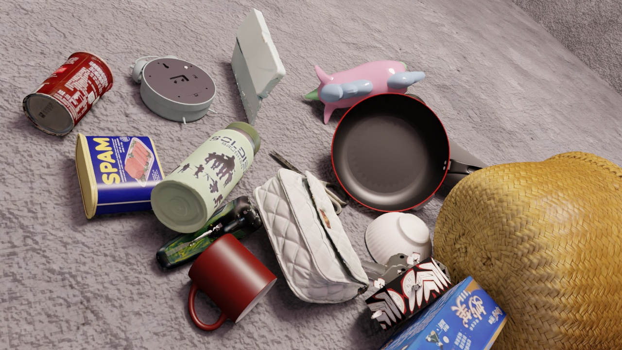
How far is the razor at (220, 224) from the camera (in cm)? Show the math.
Opposite edges: (157, 262), (256, 209)
Actual size across the view ≈ 14.9 cm
Size in the image = √((256 − 157)² + (262 − 209)²) = 112 px
Focal length ≈ 450 px
Depth = focal length × actual size ÷ size in the image = 450 × 14.9 ÷ 112 = 59.9 cm
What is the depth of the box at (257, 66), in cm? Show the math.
Opposite edges: (255, 9), (252, 124)
Actual size across the view ≈ 21.4 cm
Size in the image = √((255 − 252)² + (124 − 9)²) = 115 px
Depth = focal length × actual size ÷ size in the image = 450 × 21.4 ÷ 115 = 83.7 cm
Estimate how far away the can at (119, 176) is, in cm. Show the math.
Opposite edges: (77, 175), (165, 175)
Actual size across the view ≈ 11.7 cm
Size in the image = 165 − 77 = 88 px
Depth = focal length × actual size ÷ size in the image = 450 × 11.7 ÷ 88 = 59.8 cm
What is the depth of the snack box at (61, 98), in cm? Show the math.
Opposite edges: (34, 126), (104, 61)
Actual size across the view ≈ 13.7 cm
Size in the image = √((104 − 34)² + (126 − 61)²) = 96 px
Depth = focal length × actual size ÷ size in the image = 450 × 13.7 ÷ 96 = 64.2 cm
